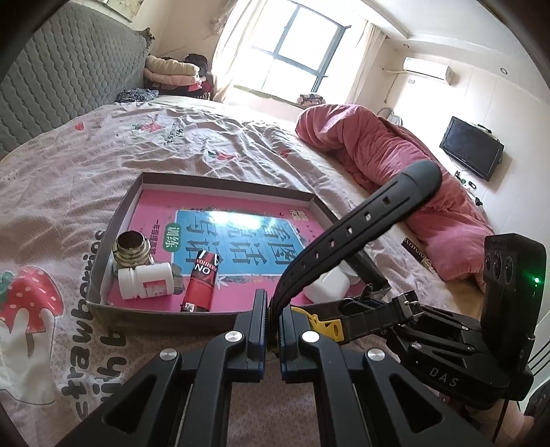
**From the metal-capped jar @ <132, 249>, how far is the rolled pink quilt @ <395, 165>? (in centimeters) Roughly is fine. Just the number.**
72

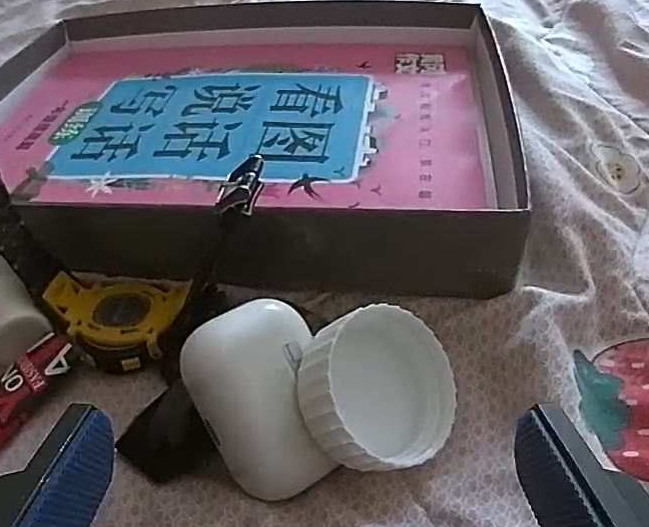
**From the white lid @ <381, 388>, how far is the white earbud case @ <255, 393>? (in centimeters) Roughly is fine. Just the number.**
4

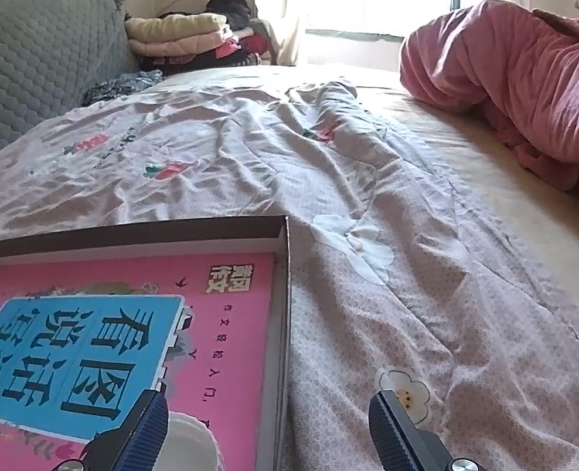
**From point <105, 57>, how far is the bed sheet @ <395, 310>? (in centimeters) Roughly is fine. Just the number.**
162

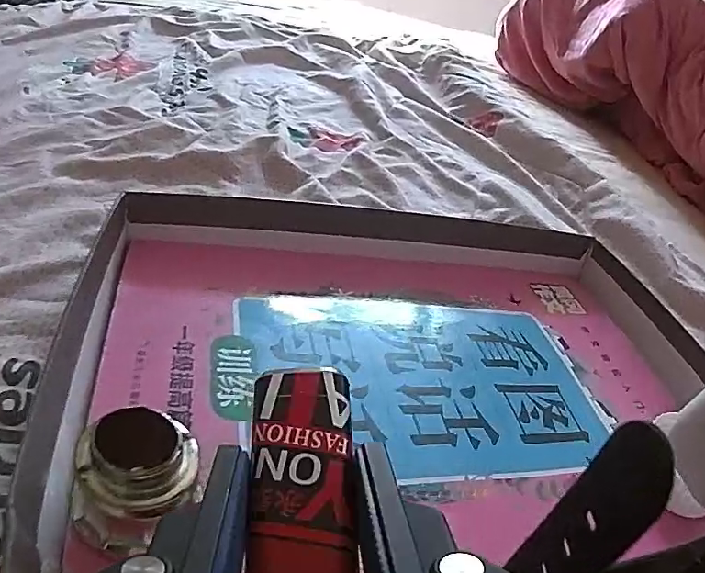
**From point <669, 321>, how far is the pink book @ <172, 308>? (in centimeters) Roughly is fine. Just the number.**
27

